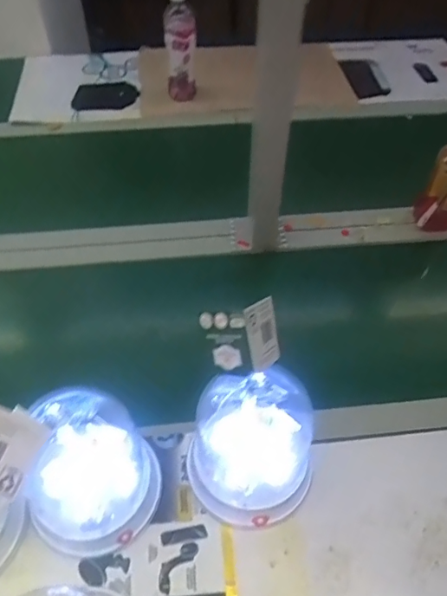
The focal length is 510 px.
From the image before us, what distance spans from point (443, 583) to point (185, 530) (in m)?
0.294

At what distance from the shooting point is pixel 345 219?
0.917m

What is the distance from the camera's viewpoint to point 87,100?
1.177 m

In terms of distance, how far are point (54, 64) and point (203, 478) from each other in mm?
1120

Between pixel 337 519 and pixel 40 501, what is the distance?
338mm

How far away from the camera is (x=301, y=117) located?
148.5 centimetres

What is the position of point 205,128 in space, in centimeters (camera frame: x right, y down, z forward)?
(-3.9, -37.5, 112.8)

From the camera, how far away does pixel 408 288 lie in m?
1.026

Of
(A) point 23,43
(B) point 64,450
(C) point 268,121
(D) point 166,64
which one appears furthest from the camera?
(A) point 23,43

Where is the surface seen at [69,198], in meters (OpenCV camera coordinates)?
(-0.375, -0.242, 1.239)

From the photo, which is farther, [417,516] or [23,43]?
[23,43]

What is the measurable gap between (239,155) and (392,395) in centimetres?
71.7

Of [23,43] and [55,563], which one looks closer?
[55,563]

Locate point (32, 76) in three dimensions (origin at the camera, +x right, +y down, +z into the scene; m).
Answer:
(-0.457, -0.529, 1.220)

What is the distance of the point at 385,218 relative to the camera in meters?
0.918

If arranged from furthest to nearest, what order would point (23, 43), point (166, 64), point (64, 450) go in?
point (23, 43)
point (166, 64)
point (64, 450)

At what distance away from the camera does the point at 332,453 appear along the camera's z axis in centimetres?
63.4

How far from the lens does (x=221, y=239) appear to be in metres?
0.920

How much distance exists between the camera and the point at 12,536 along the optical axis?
57.0cm

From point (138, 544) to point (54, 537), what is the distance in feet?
0.310

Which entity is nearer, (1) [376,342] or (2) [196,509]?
(2) [196,509]

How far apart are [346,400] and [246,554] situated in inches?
31.25

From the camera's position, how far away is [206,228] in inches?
36.50
